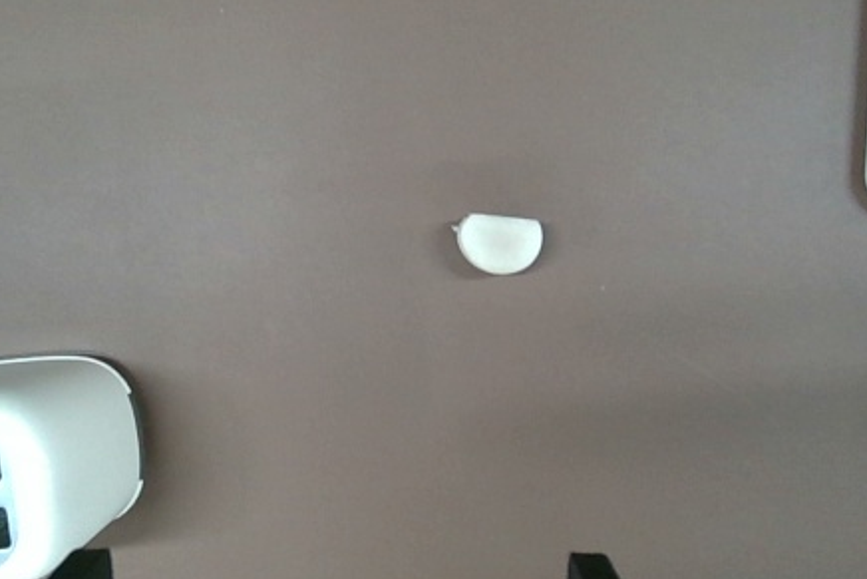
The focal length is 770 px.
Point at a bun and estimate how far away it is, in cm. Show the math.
Location: (500, 243)
Edge pixels: (456, 241), (540, 249)
Size in pixels = sqrt((540 - 456)^2 + (249 - 241)^2) = 84 px
True size: about 6.3 cm
Depth = focal length * true size / size in pixels = 770 * 6.3 / 84 = 57.8 cm
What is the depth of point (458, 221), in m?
0.604
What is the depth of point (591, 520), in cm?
61.7
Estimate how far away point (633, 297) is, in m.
0.606
